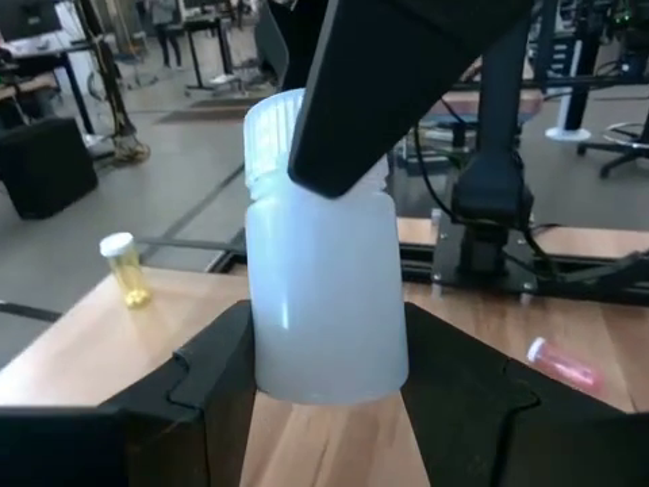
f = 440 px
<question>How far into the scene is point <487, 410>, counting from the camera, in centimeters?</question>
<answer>6.7cm</answer>
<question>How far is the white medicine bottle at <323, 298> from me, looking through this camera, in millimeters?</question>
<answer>89mm</answer>
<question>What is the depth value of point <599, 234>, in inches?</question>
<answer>26.4in</answer>
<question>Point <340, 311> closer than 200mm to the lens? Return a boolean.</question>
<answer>true</answer>
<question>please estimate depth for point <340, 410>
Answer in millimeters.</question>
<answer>440mm</answer>
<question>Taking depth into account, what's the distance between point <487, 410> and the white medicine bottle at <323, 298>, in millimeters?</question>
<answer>36mm</answer>
